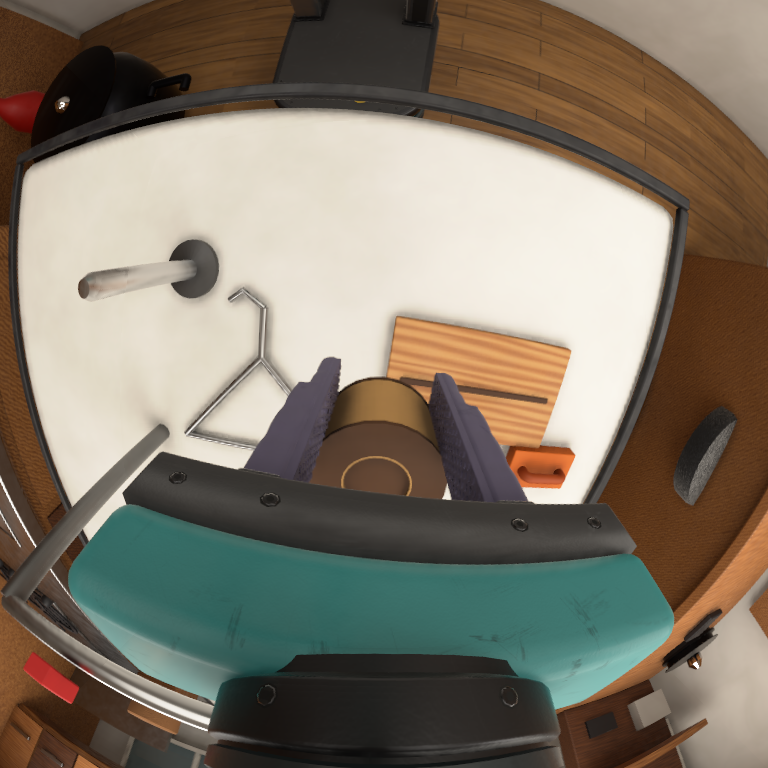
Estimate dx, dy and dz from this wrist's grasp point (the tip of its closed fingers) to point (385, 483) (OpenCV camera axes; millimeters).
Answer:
(0, 52, -40)

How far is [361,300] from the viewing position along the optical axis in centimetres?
36.2

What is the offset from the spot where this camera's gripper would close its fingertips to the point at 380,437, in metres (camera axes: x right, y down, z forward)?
(-0.003, 0.025, -0.054)

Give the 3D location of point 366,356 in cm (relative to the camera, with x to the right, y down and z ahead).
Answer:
(-2.0, -3.2, 38.6)

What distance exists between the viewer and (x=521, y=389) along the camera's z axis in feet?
1.266

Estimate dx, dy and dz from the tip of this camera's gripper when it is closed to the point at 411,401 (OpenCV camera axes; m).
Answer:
(0.014, 0.010, -0.019)

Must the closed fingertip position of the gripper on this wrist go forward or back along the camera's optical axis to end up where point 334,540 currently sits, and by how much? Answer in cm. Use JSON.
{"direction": "back", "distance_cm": 14.7}

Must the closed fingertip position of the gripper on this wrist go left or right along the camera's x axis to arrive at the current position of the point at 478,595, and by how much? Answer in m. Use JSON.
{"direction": "right", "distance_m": 0.016}

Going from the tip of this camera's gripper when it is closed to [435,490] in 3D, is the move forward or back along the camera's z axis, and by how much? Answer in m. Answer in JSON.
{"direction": "back", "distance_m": 0.042}

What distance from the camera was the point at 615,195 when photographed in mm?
302

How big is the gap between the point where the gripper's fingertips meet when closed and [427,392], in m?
0.187

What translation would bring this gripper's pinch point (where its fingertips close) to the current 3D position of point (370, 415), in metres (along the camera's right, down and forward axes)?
(-0.008, 0.016, -0.047)

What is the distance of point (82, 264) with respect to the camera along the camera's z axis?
33.4 cm

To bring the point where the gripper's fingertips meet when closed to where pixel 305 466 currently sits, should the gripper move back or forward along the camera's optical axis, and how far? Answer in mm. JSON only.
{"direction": "back", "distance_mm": 97}

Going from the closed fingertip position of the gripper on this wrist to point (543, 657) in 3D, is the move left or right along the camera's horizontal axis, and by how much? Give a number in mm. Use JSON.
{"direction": "right", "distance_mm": 26}

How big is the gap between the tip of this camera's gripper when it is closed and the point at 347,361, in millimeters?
187

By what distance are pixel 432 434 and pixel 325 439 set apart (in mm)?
57

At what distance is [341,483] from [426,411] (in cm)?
6.7

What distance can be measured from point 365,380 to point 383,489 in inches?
2.68

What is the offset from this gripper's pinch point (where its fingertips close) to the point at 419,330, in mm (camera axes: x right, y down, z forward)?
(37, -58, 154)
